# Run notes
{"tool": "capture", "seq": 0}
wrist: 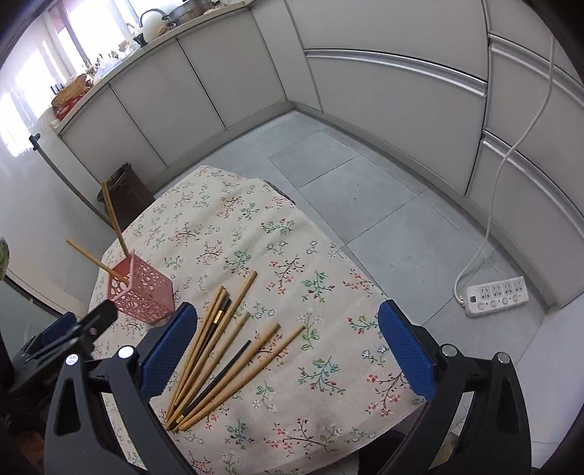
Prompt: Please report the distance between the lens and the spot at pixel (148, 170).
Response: 107.4 centimetres

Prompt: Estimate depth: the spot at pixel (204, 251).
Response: 38.1 centimetres

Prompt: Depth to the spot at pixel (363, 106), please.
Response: 64.2 centimetres

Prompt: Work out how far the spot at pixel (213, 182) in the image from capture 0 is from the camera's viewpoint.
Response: 49.1 centimetres

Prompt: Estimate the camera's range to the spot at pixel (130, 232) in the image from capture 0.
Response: 50.6 centimetres

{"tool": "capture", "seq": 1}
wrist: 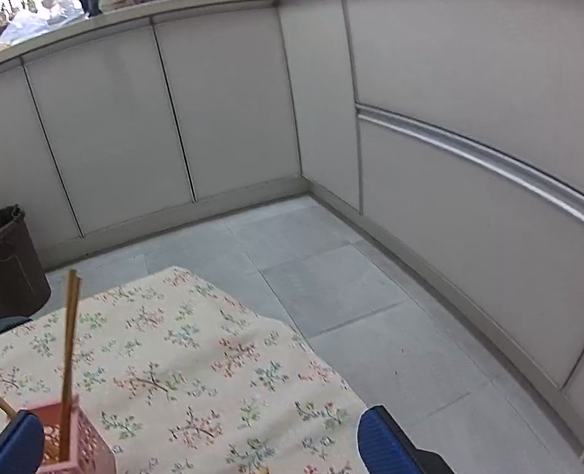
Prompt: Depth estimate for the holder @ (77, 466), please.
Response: 21.7 centimetres

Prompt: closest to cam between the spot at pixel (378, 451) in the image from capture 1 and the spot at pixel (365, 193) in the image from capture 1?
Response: the spot at pixel (378, 451) in the image from capture 1

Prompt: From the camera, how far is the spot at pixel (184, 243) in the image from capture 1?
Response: 125.0 centimetres

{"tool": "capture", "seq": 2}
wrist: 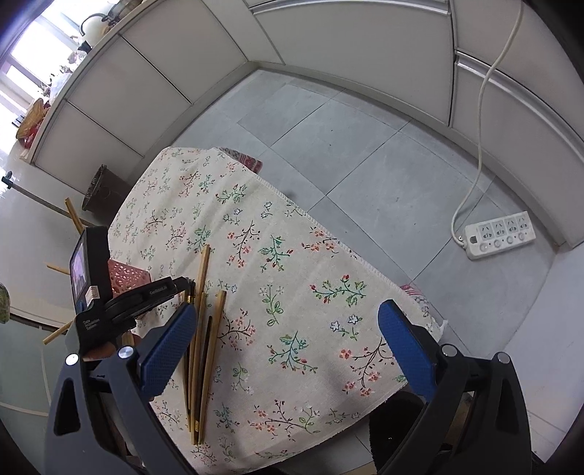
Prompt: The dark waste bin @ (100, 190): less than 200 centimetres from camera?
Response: yep

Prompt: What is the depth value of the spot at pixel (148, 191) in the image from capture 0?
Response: 104.0 centimetres

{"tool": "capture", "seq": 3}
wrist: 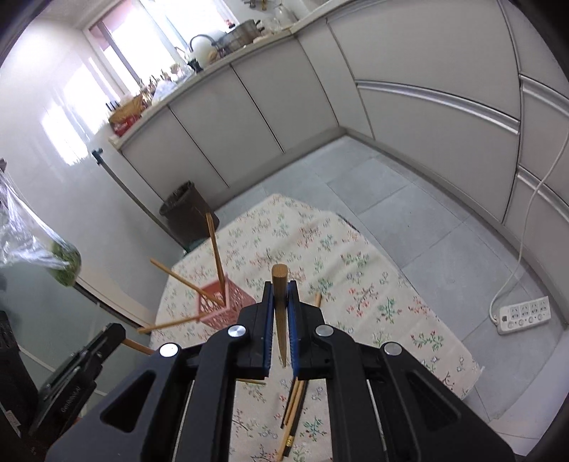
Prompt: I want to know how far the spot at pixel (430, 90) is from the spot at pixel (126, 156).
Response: 147.9 centimetres

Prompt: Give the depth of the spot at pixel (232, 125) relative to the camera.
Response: 110.4 centimetres

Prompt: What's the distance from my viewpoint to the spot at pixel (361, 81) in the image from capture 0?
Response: 55.1 centimetres

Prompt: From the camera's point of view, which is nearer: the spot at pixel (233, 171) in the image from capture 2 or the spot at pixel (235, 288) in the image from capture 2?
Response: the spot at pixel (235, 288) in the image from capture 2

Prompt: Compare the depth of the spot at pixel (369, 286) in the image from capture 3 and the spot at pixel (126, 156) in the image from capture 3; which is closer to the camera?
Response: the spot at pixel (369, 286) in the image from capture 3

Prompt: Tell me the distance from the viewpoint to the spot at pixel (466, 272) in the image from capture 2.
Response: 36.2 centimetres

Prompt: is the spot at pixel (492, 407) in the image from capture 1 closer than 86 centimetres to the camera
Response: yep

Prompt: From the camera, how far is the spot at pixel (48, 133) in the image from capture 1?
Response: 99.3 centimetres

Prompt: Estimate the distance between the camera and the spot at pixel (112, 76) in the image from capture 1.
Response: 101.7 centimetres

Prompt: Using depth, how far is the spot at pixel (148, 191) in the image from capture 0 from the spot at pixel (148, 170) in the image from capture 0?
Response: 14.5 centimetres

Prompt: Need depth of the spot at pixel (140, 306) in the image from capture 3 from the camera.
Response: 58.1 centimetres

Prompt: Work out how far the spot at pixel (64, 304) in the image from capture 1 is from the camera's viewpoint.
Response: 99.8 centimetres

